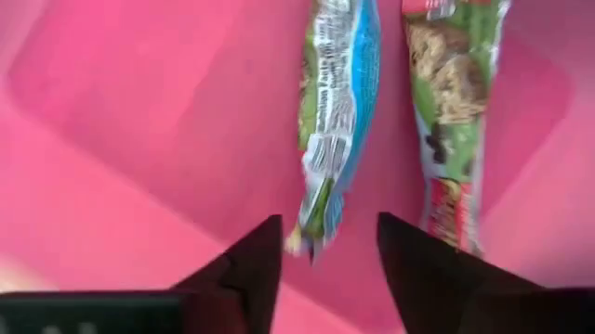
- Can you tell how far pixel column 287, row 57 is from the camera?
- 13.0 cm.
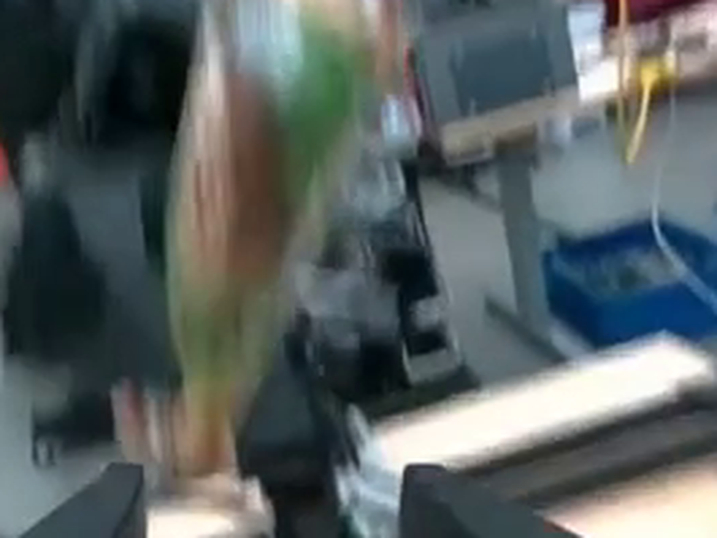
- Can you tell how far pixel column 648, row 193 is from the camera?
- 357.0 cm.
